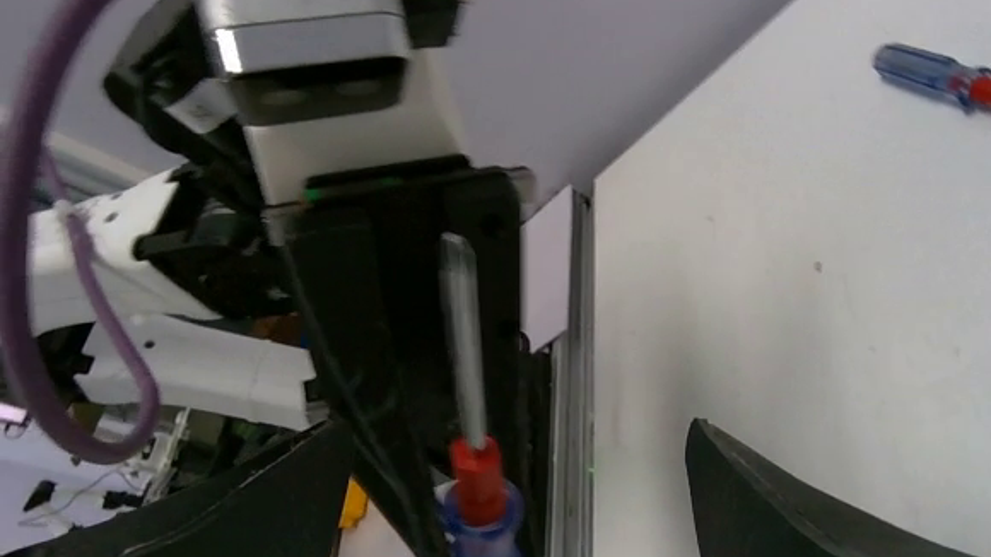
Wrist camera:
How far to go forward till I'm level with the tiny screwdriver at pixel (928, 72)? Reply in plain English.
The approach-axis offset between the TCP and the tiny screwdriver at pixel (928, 72) is 27.3 centimetres.
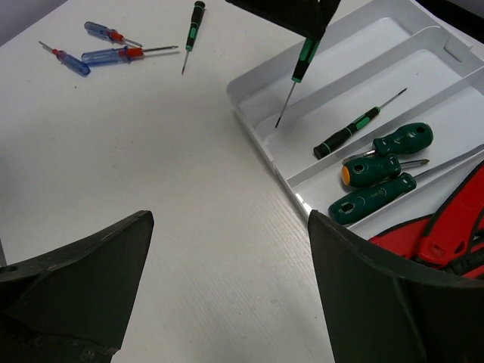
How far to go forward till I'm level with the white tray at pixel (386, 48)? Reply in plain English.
The approach-axis offset between the TCP and the white tray at pixel (386, 48) is 32.2 centimetres.
